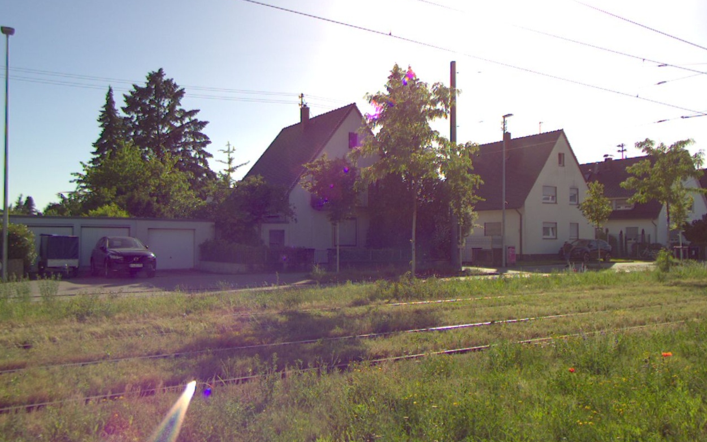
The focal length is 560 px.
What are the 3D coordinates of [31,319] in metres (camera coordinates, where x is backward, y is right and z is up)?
(-8.14, -4.95, -1.46)

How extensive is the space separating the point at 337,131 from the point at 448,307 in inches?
945

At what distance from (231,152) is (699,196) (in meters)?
46.8

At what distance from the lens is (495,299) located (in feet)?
39.0

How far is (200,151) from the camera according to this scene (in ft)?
238

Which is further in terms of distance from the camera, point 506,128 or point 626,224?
point 626,224

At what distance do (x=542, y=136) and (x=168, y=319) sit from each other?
42224 mm

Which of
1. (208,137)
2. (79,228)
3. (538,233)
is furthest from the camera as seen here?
(208,137)

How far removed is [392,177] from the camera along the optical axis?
31035mm

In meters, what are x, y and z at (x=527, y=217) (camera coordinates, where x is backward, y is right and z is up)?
(-43.34, 12.98, 0.27)

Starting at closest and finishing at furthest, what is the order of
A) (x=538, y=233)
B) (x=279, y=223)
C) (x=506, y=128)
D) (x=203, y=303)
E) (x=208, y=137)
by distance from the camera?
(x=203, y=303)
(x=279, y=223)
(x=538, y=233)
(x=506, y=128)
(x=208, y=137)

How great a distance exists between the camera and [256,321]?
27.4 feet

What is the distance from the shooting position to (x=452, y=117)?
31.2 metres

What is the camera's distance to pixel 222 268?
23.6 metres

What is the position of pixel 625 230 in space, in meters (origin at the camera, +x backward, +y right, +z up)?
(-55.92, 25.89, -0.92)

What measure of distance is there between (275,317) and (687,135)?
22696 millimetres

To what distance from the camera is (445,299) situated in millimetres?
11793

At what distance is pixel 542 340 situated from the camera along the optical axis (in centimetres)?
719

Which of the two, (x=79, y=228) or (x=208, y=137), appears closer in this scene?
(x=79, y=228)

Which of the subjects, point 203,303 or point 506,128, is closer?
point 203,303

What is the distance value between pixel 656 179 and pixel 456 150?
41.7ft

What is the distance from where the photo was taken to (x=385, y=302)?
36.9ft

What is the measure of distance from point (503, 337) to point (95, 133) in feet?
154
